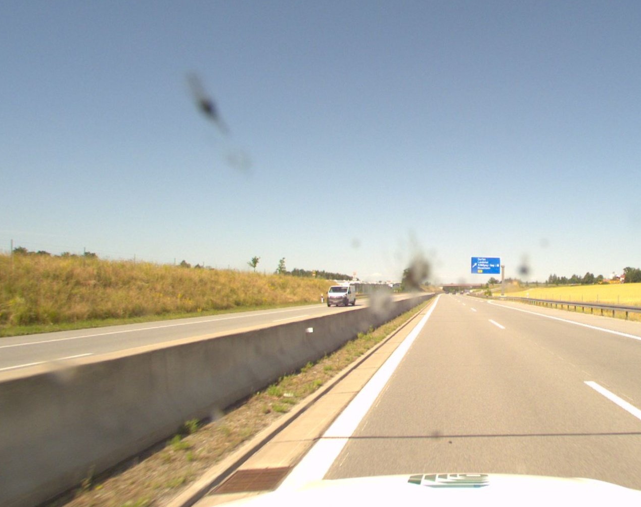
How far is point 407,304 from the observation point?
36.6 meters

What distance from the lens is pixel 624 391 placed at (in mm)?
6215

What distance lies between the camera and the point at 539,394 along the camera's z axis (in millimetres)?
6394

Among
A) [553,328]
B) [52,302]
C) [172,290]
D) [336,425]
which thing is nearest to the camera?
[336,425]

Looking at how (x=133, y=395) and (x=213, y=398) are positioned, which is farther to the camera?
(x=213, y=398)

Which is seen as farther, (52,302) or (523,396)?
(52,302)

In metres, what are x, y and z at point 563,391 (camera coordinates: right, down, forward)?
(3.59, 2.01, 6.57)

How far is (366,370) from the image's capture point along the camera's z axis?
31.8 feet

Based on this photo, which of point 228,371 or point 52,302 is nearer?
point 228,371

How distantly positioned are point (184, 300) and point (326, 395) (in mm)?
33209

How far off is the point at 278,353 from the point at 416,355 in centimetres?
379

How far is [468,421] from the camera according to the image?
541cm

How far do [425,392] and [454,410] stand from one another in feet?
3.75

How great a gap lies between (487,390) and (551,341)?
757cm

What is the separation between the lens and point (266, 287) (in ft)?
195

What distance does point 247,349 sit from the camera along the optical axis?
25.6 feet

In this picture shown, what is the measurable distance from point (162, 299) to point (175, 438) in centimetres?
3267

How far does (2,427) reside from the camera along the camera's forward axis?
3860 mm

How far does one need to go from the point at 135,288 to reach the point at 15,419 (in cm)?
3386

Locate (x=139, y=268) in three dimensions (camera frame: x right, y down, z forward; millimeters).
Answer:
(-12795, 1231, 41136)

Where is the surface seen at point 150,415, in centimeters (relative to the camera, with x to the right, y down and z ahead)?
(-157, 156, 523)

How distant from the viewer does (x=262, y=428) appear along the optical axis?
569 centimetres

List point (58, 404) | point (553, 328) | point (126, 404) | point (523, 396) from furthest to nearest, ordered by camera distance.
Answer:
point (553, 328) > point (523, 396) > point (126, 404) > point (58, 404)
